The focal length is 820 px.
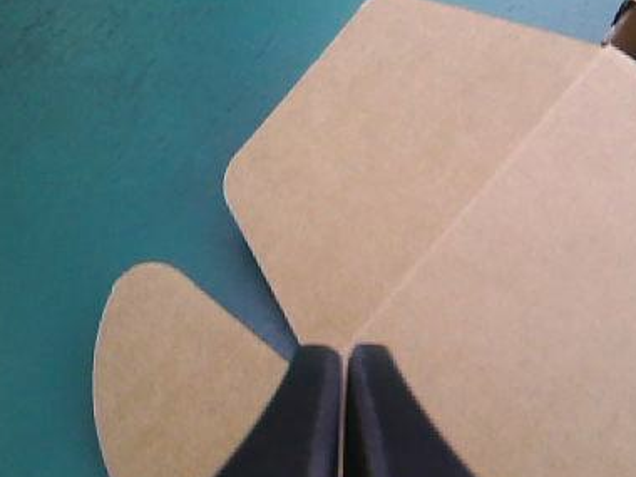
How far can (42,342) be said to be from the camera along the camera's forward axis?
1.295ft

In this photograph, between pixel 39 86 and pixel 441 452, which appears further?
pixel 39 86

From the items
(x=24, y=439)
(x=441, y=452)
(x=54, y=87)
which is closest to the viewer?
(x=441, y=452)

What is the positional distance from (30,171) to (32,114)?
34 mm

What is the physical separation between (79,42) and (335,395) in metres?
0.396

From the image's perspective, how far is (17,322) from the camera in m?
0.399

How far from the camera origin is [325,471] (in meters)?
0.089

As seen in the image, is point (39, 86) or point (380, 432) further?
point (39, 86)

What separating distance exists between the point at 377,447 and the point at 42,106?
0.393 metres

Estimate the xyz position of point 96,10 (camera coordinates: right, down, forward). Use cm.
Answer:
(-12.4, -12.8, 46.1)

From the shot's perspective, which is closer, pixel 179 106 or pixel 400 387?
pixel 400 387

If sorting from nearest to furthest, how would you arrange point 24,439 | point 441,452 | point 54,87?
point 441,452 < point 24,439 < point 54,87

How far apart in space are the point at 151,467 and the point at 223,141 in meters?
0.163

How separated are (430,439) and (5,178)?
37.8cm

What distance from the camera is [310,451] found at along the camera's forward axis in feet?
0.296

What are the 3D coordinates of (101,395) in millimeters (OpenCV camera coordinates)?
(-100, 73, 393)

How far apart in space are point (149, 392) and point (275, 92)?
16.6 centimetres

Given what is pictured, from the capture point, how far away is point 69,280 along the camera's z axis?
0.405 meters

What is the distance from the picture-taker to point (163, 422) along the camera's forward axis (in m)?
0.372

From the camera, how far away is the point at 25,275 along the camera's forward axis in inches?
16.01

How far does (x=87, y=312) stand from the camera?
1.310 feet

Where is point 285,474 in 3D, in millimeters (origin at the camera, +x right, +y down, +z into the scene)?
(-3, 24, 85)

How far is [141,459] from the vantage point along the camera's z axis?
0.374 m
